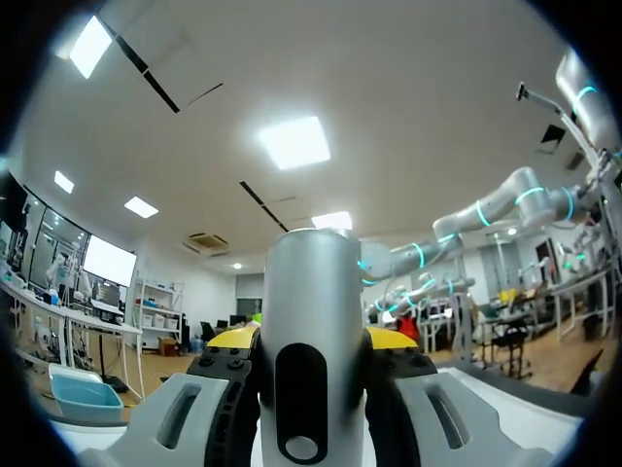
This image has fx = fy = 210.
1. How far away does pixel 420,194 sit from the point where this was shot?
2733 mm.
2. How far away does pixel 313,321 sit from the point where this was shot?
78 mm.
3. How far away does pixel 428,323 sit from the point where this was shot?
3863 mm.
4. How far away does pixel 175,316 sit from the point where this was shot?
3811 mm.
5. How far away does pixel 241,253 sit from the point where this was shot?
4674 mm.
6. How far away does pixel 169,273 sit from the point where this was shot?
4025 mm.
